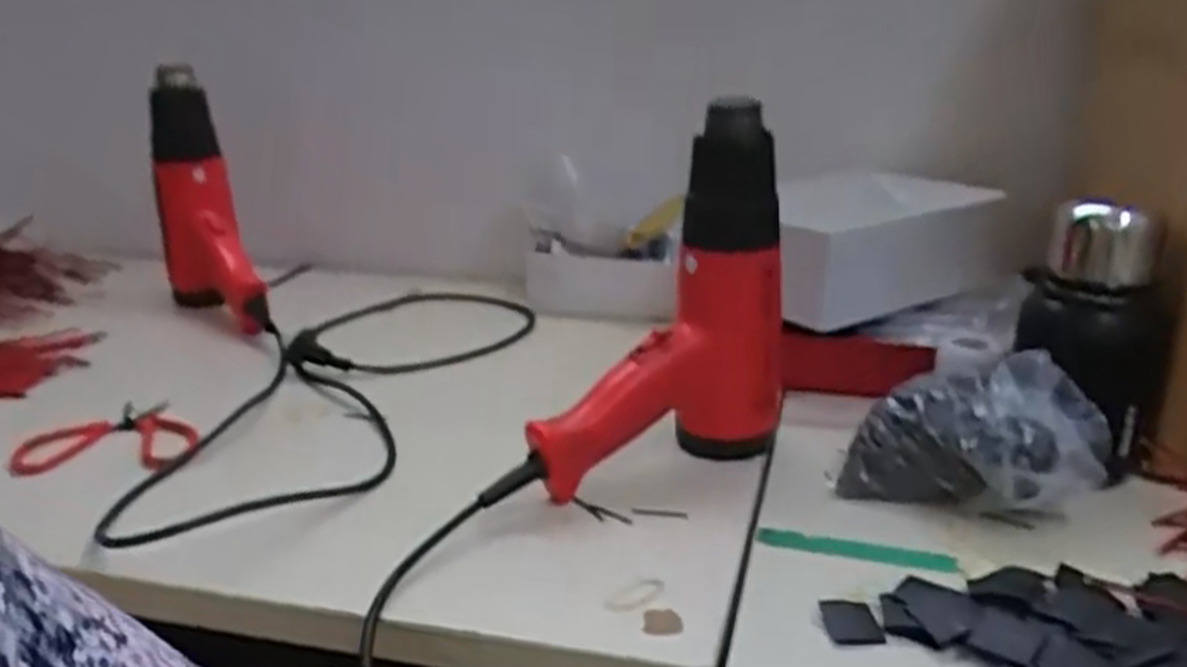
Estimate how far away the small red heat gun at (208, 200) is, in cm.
97.7
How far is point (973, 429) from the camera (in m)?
0.594
